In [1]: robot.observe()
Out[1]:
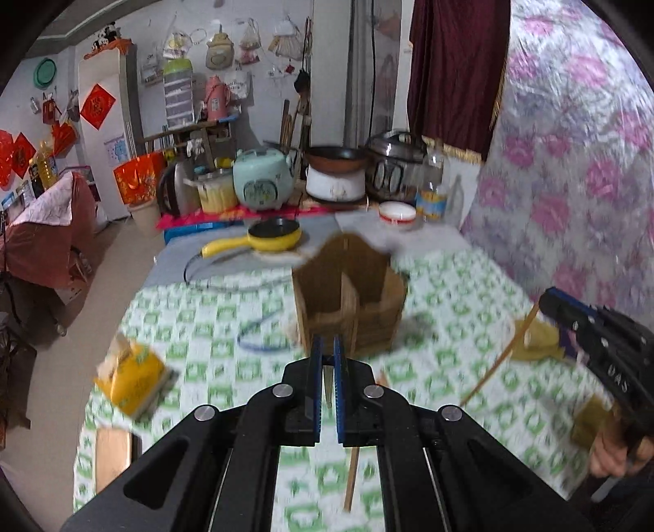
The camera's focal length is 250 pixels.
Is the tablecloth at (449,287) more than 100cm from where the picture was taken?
Nope.
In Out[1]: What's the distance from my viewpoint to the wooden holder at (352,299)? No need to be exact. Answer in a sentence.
The range from the camera to the wooden holder at (352,299) is 32cm.
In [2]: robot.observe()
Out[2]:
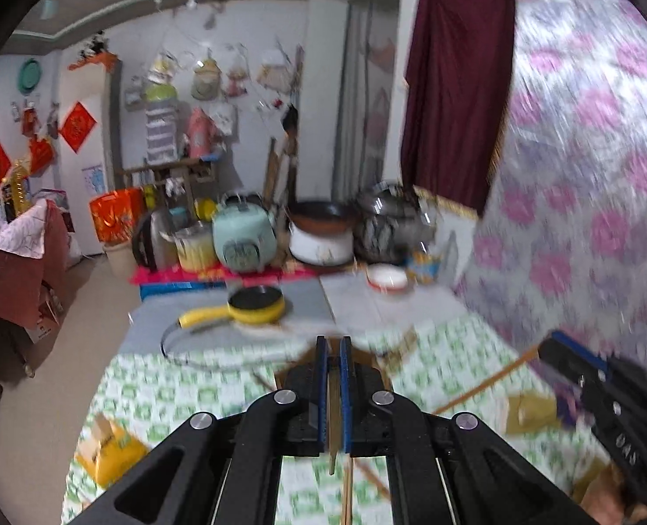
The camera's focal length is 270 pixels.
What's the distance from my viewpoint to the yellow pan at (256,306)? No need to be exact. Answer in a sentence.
The distance from the camera to the yellow pan at (256,306) is 66cm.
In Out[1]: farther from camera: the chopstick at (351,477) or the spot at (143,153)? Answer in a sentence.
Depth comparison of the chopstick at (351,477) and the spot at (143,153): the farther is the spot at (143,153).
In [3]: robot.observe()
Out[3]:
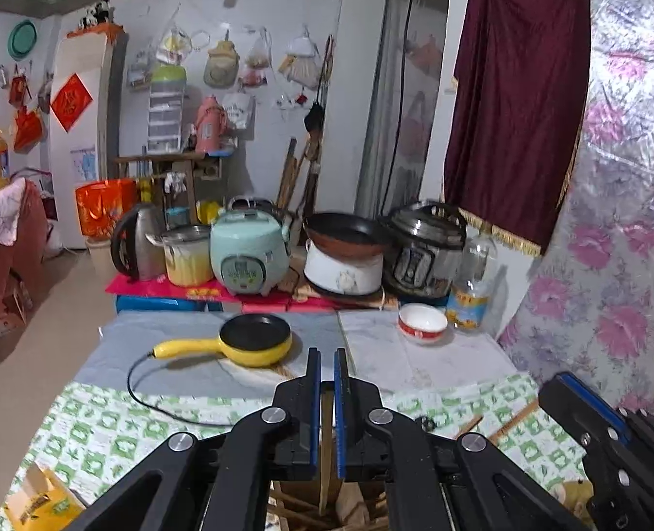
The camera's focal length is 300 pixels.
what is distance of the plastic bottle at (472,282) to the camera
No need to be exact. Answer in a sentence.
The plastic bottle at (472,282) has a depth from the camera of 70cm.
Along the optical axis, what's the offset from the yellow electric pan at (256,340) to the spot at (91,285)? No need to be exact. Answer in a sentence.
The additional distance from the camera to the spot at (91,285), beyond the yellow electric pan at (256,340), is 89cm.
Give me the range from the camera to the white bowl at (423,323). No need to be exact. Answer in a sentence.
Measured from the camera, the white bowl at (423,323) is 66cm away.
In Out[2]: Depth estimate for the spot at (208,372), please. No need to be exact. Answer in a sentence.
The distance from the camera to the spot at (208,372) is 49cm.
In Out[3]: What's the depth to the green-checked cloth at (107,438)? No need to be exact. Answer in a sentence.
In camera coordinates, the green-checked cloth at (107,438) has a depth of 31cm.
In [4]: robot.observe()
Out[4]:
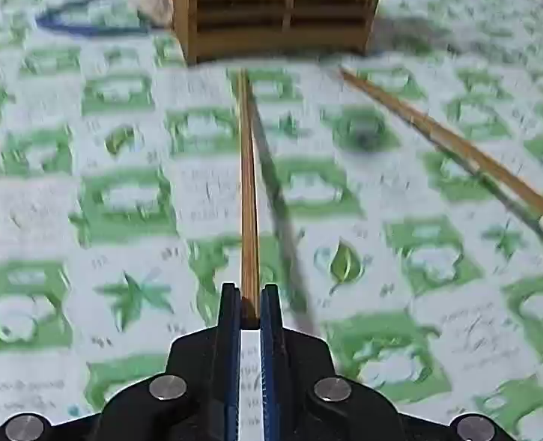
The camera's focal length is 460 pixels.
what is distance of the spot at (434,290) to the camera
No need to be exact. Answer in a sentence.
From where the picture was taken, the spot at (434,290) is about 20cm away.
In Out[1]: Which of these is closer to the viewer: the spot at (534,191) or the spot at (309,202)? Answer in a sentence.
Looking at the spot at (534,191) and the spot at (309,202), what sits nearer the lens is the spot at (534,191).
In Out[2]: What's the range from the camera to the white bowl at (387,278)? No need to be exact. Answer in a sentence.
From the lens, the white bowl at (387,278) is about 79cm away.
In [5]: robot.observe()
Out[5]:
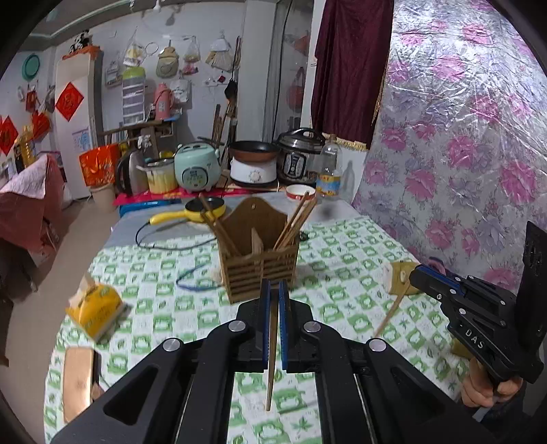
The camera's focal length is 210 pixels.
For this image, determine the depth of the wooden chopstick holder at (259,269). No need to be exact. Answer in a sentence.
The z-distance from the camera to the wooden chopstick holder at (259,269) is 39cm.
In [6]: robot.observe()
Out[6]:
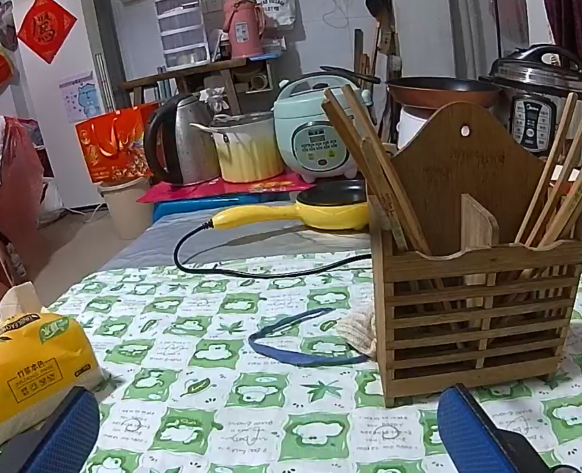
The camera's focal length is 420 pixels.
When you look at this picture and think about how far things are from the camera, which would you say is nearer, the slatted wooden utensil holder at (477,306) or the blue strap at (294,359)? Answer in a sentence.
Between the blue strap at (294,359) and the slatted wooden utensil holder at (477,306), the nearer to the camera turns out to be the slatted wooden utensil holder.
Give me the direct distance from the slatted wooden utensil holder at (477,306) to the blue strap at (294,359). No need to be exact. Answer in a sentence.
The vector from the slatted wooden utensil holder at (477,306) to the blue strap at (294,359) has a length of 16cm.
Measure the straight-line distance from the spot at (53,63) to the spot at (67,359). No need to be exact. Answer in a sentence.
The spot at (53,63) and the spot at (67,359) sit about 237cm from each other.
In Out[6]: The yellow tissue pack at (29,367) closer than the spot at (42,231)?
Yep.
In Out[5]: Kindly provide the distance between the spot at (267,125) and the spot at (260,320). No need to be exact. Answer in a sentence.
The Euclidean distance from the spot at (267,125) to the spot at (260,320) measures 247cm.
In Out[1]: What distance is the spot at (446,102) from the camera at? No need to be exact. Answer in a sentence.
From where the picture was taken, the spot at (446,102) is about 72cm away.
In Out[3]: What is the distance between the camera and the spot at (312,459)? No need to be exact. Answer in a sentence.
Seen from the camera, the spot at (312,459) lies at a depth of 6cm.
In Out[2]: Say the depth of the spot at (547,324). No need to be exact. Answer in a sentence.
Relative to the camera, the spot at (547,324) sits at a depth of 49cm.
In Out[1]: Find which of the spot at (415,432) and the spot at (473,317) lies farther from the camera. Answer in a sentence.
Out of the spot at (415,432) and the spot at (473,317), the one further from the camera is the spot at (473,317).
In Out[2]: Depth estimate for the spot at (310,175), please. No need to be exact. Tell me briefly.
The depth of the spot at (310,175) is 223cm.
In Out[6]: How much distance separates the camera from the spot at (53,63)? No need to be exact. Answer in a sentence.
From where the picture was taken, the spot at (53,63) is about 202cm away.
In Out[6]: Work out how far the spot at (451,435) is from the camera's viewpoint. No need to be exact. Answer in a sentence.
From where the picture was taken, the spot at (451,435) is about 10cm away.
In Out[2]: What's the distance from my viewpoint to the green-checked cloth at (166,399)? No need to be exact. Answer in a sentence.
The photo places the green-checked cloth at (166,399) at a depth of 41cm.
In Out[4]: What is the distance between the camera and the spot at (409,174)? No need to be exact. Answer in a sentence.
The spot at (409,174) has a depth from the camera of 25cm.
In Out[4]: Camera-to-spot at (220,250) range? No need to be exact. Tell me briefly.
The scene depth at the spot at (220,250) is 20cm.
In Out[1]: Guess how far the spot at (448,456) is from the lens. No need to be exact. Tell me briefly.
Measured from the camera, the spot at (448,456) is 5cm away.
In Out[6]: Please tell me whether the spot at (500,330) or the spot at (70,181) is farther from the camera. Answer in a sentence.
Depth comparison of the spot at (500,330) and the spot at (70,181): the farther is the spot at (70,181).
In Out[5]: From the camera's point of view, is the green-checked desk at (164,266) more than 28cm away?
Yep.
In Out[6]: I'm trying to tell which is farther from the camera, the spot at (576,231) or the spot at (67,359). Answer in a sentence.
Ranking the spot at (576,231) and the spot at (67,359) by depth, the farther comes out as the spot at (67,359).
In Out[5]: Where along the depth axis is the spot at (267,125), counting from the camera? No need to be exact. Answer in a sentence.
The estimated depth of the spot at (267,125) from the camera is 220cm.
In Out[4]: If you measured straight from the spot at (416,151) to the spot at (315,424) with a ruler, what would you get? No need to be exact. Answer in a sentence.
Going straight from the spot at (416,151) to the spot at (315,424) covers 22cm.
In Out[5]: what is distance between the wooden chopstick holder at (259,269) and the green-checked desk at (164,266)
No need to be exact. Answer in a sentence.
The segment joining the wooden chopstick holder at (259,269) and the green-checked desk at (164,266) has a length of 27cm.
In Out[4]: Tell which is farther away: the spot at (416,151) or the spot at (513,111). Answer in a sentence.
When the spot at (416,151) and the spot at (513,111) are compared by camera distance, the farther is the spot at (513,111).
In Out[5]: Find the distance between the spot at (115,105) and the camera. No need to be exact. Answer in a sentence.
The camera sees the spot at (115,105) at a depth of 152cm.
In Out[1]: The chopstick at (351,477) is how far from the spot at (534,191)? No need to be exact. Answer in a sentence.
A straight line from the spot at (534,191) to the chopstick at (351,477) would be 75cm long.
